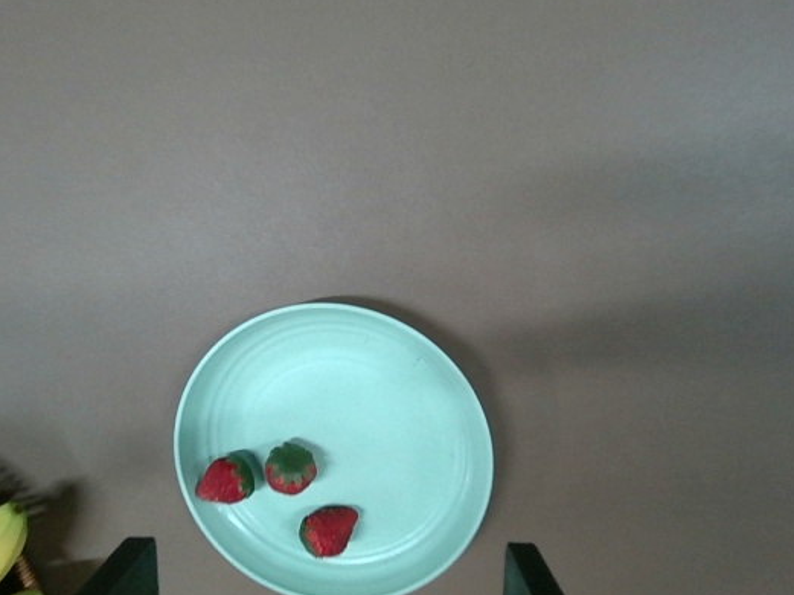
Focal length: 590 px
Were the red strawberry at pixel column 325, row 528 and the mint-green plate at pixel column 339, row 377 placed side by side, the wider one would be the mint-green plate.
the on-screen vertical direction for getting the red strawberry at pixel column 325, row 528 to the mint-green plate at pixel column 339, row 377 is up
